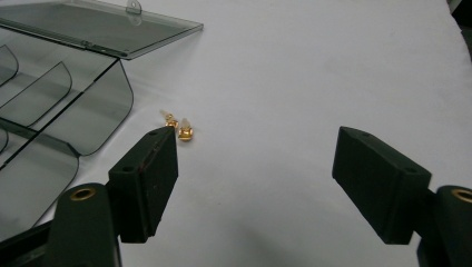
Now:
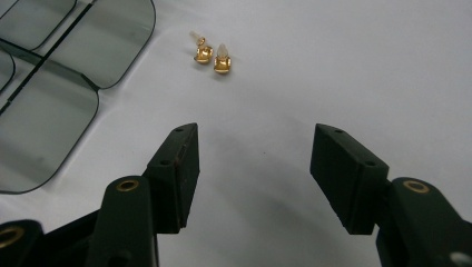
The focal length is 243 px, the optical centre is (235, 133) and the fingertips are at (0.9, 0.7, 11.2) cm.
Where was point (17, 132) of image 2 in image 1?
out of view
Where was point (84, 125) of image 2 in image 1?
[62, 187]
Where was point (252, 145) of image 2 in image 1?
[209, 197]
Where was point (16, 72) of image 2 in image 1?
[7, 145]
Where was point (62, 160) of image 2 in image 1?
[37, 220]
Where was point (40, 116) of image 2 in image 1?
[23, 181]
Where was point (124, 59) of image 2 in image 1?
[104, 131]
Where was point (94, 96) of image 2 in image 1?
[74, 162]
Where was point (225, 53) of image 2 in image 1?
[187, 125]
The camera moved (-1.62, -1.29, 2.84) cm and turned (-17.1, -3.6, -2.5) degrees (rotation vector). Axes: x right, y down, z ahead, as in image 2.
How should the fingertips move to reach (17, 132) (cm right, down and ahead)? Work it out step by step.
Match in image 1: out of view, so can't triangulate
Estimated depth ≈ 13.0 cm
Right of the camera = (x − centre x) × depth ÷ focal length = (17 − 235) × 13.0 ÷ 243 = -11.7 cm
Down from the camera = (y − centre y) × depth ÷ focal length = (132 − 133) × 13.0 ÷ 243 = -0.1 cm
From the fingertips = (right, down, depth) − fingertips = (-11.7, -0.1, 13.0) − (0.9, 0.7, 11.2) = (-12.6, -0.8, 1.8) cm
Between the fingers? no
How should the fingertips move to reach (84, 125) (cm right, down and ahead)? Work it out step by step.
Match in image 1: (62, 187)
Lens distortion: small
Without the rotation = (62, 187) rotated by (17.1, 3.6, 2.5) degrees = (86, 106)
Parallax in y = 106 − 125 = -19 px
Pixels from centre = 106 − 133 = -27 px
Depth = (focal length × move down − pixels from centre × move ahead) ÷ parallax = (243 × (-1.29) − (-27) × 2.84) ÷ (-19) = (-313.47 − (-76.68)) ÷ (-19) = -236.79 ÷ (-19) = 12.5 cm
Right of the camera = (x − centre x) × depth ÷ focal length = (84 − 235) × 12.5 ÷ 243 = -7.8 cm
Down from the camera = (y − centre y) × depth ÷ focal length = (125 − 133) × 12.5 ÷ 243 = -0.4 cm
From the fingertips = (right, down, depth) − fingertips = (-7.8, -0.4, 12.5) − (0.9, 0.7, 11.2) = (-8.7, -1.1, 1.3) cm
Between the fingers? no
